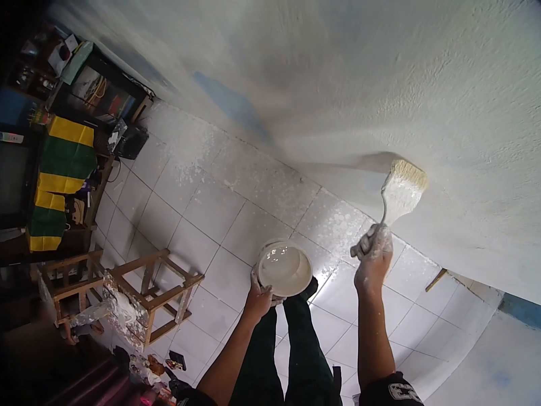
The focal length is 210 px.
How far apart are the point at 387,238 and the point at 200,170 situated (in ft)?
3.46

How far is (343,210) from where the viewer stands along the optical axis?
1024 mm

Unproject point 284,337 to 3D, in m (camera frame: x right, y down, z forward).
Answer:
(0.058, 0.762, 1.007)

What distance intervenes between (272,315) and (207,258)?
49.3 centimetres

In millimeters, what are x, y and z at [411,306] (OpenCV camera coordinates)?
(821, 620, 912)

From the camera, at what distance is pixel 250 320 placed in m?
0.41

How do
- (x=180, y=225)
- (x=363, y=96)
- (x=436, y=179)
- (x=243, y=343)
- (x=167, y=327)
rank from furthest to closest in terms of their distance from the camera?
(x=180, y=225) > (x=167, y=327) > (x=243, y=343) > (x=436, y=179) > (x=363, y=96)

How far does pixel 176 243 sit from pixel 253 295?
2.870 ft

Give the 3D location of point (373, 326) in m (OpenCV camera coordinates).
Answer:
(0.177, 0.221, 0.288)

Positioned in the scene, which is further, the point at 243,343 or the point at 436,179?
the point at 243,343

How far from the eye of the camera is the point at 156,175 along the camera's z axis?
3.908ft

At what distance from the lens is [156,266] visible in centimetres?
116.0

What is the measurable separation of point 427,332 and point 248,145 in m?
1.65

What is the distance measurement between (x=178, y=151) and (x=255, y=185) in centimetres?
54.9

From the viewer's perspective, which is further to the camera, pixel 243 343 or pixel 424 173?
pixel 243 343

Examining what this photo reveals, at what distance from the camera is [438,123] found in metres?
0.17

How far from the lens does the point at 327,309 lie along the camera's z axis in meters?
1.00

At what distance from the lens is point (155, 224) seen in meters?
1.18

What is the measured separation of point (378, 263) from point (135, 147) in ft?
4.75

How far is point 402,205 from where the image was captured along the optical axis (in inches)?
11.63

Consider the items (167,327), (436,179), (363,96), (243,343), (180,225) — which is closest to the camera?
(363,96)

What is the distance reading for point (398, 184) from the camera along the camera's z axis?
289mm

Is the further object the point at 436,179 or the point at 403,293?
the point at 403,293
